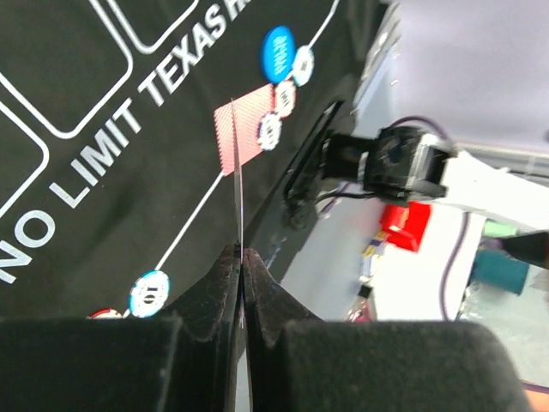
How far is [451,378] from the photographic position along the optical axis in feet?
0.103

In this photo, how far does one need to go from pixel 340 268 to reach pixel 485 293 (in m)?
2.242

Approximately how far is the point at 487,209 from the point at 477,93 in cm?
32.5

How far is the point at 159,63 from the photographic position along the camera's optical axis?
24.9cm

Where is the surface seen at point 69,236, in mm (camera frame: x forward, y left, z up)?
(220, 127, -19)

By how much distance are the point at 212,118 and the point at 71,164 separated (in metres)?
0.128

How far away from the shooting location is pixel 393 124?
2.504 feet

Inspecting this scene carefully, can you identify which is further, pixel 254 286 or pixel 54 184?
pixel 54 184

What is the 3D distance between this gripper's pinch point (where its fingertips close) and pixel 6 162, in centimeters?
13.6

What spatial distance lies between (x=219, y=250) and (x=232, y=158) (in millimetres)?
90

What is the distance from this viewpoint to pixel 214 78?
0.300 metres

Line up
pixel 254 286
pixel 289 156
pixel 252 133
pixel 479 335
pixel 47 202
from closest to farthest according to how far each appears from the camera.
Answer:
1. pixel 479 335
2. pixel 254 286
3. pixel 47 202
4. pixel 252 133
5. pixel 289 156

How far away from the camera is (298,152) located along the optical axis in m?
0.444

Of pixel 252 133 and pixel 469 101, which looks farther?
pixel 469 101

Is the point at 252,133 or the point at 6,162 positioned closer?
the point at 6,162

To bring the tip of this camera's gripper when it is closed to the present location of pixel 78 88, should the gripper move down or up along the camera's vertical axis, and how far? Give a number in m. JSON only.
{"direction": "up", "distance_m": 0.086}

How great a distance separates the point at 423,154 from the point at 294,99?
0.509 ft

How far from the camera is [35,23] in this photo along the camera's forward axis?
0.178 metres

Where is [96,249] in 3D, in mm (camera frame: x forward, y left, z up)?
(239, 119, -29)

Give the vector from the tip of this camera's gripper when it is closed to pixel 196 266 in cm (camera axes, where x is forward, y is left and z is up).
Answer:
(18.9, 5.8, -3.7)

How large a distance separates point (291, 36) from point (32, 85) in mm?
266

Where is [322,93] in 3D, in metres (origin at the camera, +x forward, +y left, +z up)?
(0.458, -0.058, 0.136)

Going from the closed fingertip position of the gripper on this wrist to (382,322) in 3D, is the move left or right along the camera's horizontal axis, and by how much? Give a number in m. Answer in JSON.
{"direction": "right", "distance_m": 0.024}

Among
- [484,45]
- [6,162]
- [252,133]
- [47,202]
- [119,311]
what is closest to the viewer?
[6,162]

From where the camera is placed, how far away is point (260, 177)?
0.391 meters

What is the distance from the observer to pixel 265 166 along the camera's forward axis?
15.57 inches

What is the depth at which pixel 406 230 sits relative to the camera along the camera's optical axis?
0.911 meters
